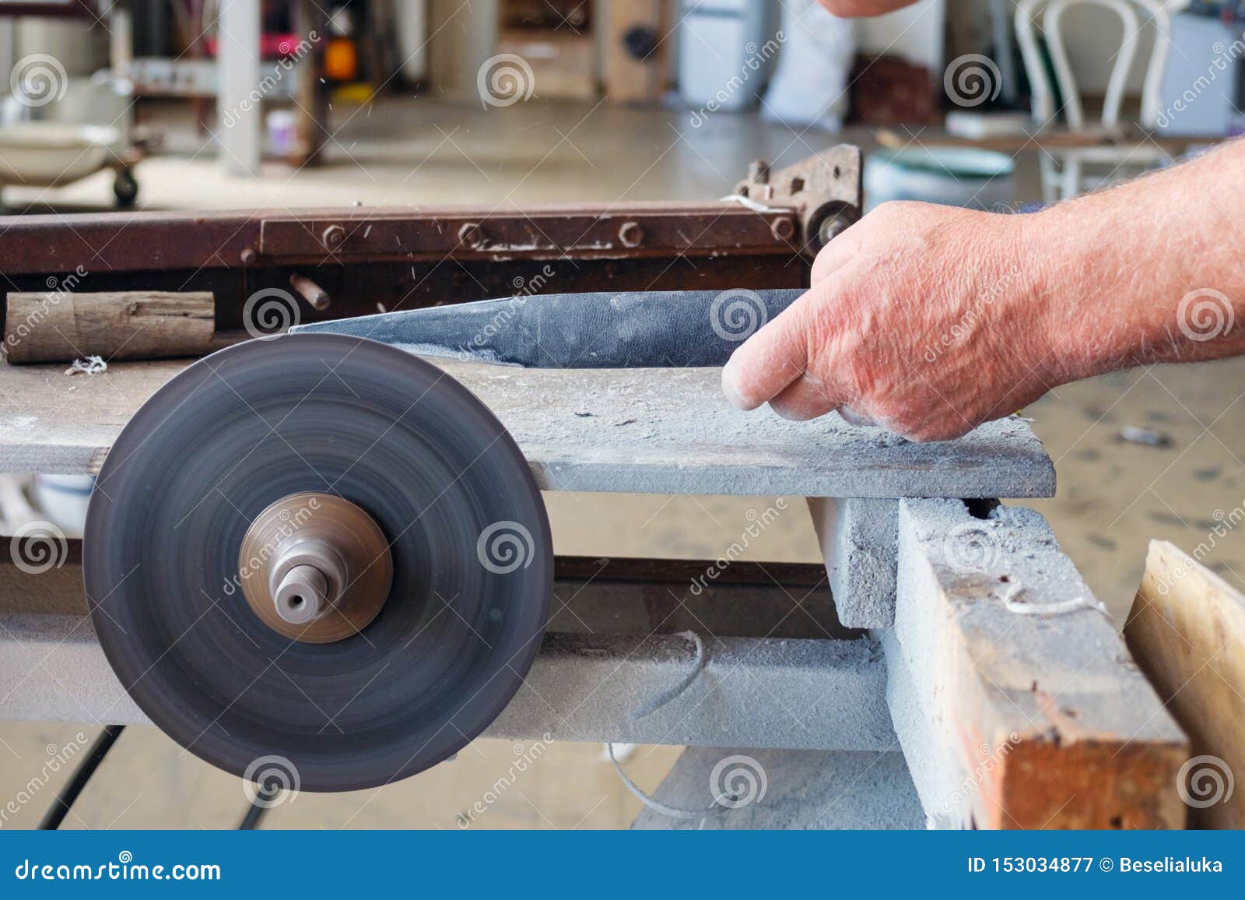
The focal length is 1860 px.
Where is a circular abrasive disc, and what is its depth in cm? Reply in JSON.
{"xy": [348, 458], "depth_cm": 73.8}
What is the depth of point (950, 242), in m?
0.73
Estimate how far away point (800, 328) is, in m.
0.74
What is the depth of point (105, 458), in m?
0.74
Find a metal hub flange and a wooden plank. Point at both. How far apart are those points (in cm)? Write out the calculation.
Metal hub flange: pixel (315, 567), depth ≈ 70.0 cm
Wooden plank: pixel (1018, 682), depth ≈ 61.5 cm
Offset in the image plane ≈ 24.8 cm
Depth offset = 70.0 - 61.5 = 8.5 cm
Total distance = √(offset in the image plane² + depth offset²) = √(24.8² + 8.5²) = 26.2 cm
